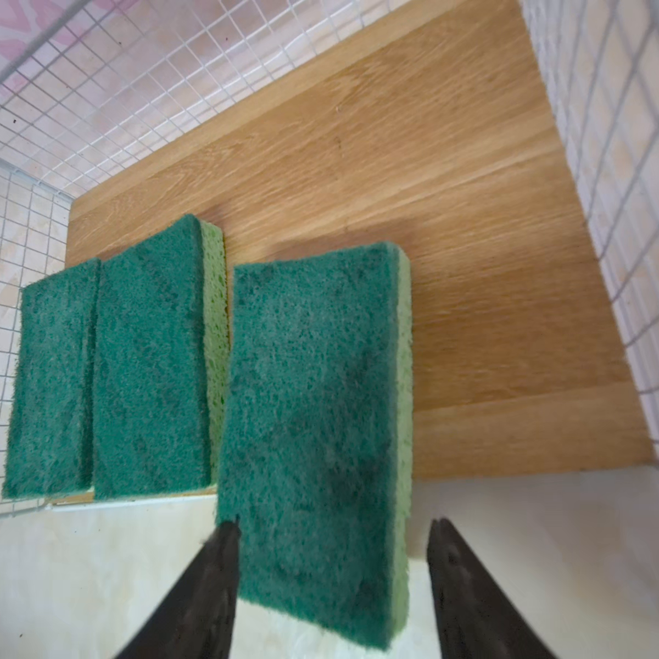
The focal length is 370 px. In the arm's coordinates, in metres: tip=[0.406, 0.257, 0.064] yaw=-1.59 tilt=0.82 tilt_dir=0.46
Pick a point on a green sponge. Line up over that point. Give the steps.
Green sponge: pixel (313, 484)
Spot straight below the gripper: (366, 521)
Gap right in the picture: about -0.019 m
Gap up in the picture: about 0.010 m
Picture right, in the arm's axes = (cos(yaw), sin(yaw)) = (cos(-1.59), sin(-1.59)) = (-0.019, -1.000)
Picture up, in the arm's axes = (-sin(yaw), cos(yaw)) = (1.000, -0.019)
Move = gap right * picture right + gap up * picture up = -0.019 * (-0.019, -1.000) + 0.010 * (1.000, -0.019) = (0.010, 0.019) m
Goal = tip + move = (0.406, 0.257) + (0.010, 0.019) = (0.416, 0.276) m
Distance to move = sqrt(0.010^2 + 0.019^2) = 0.021 m
Lined up to begin with (within 0.02 m)? 0.021 >= 0.02, so no
